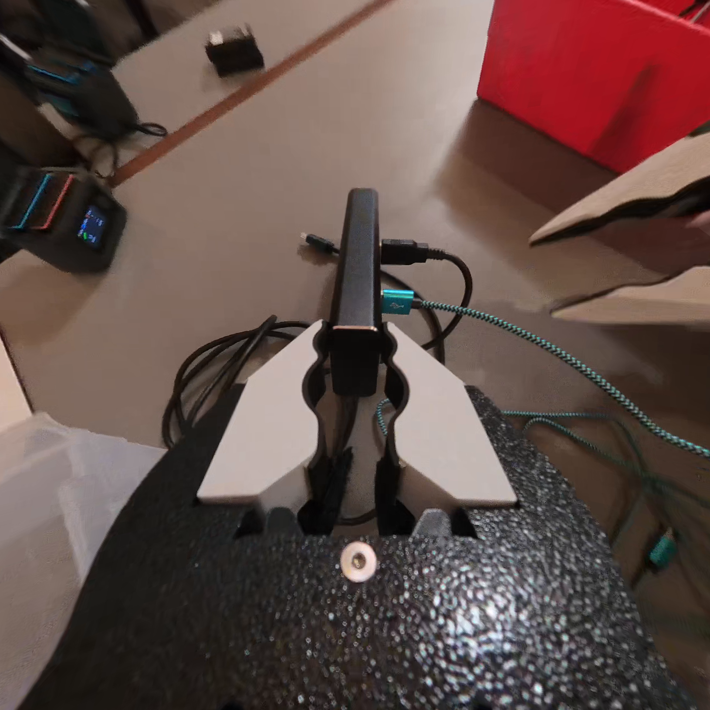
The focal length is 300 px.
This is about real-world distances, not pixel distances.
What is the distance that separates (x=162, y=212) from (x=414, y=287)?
0.851ft

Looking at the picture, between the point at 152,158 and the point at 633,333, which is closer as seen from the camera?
the point at 633,333

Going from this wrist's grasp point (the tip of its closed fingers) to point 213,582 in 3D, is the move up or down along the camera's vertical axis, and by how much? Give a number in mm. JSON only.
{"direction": "down", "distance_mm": 51}

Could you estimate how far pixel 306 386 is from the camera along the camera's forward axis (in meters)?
0.09

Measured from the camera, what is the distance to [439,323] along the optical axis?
24.5 cm

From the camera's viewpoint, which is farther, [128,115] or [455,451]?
[128,115]

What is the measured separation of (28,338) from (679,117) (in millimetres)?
555

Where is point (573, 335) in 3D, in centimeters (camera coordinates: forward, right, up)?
(23.9, 17.5, 1.6)

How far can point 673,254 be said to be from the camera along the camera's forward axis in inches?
10.09

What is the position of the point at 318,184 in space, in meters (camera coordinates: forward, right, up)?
(0.299, -0.037, 0.171)

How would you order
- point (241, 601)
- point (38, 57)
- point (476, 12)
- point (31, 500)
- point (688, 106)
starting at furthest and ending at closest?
point (476, 12)
point (38, 57)
point (688, 106)
point (31, 500)
point (241, 601)

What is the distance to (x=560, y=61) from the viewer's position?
0.818ft

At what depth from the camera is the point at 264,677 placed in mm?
38

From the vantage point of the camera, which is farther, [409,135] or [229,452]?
[409,135]

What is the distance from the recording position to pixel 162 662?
1.56 inches

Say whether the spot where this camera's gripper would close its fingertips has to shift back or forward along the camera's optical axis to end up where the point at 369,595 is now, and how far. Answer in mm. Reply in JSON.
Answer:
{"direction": "back", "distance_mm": 106}

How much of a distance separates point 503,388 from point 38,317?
0.40 m

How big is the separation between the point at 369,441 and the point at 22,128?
47.0 cm

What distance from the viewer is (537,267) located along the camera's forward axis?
25.9cm

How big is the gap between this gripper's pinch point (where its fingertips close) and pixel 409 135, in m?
0.27

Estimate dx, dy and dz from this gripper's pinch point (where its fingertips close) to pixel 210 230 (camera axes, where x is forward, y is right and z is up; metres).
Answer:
(0.136, -0.140, 0.105)

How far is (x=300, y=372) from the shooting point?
0.10 meters

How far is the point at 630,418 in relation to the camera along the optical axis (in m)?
0.22

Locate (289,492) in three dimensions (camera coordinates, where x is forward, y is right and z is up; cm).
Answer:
(6.7, -1.5, -3.1)

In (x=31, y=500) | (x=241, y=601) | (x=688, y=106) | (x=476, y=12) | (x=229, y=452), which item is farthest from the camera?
(x=476, y=12)

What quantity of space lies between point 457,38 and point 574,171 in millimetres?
230

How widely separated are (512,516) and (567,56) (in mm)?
362
